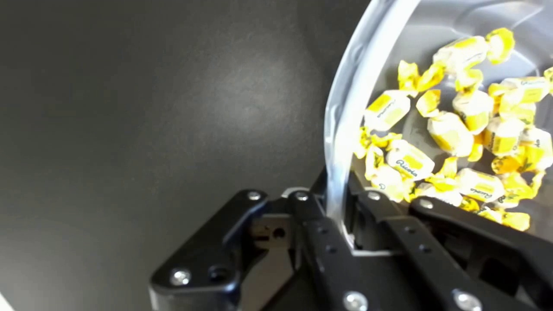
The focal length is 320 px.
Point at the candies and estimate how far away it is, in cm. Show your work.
Pixel: (472, 108)
Endpoints: (466, 93), (487, 124)
Apparent size = √((487 - 466)² + (124 - 93)²) = 37 px
Physical size ≈ 2.2 cm
Distance = focal length · physical size / apparent size = 320 · 2.2 / 37 = 19.0 cm
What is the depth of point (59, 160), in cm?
29.3
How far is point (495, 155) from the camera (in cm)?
19.0
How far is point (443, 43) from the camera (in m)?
0.184
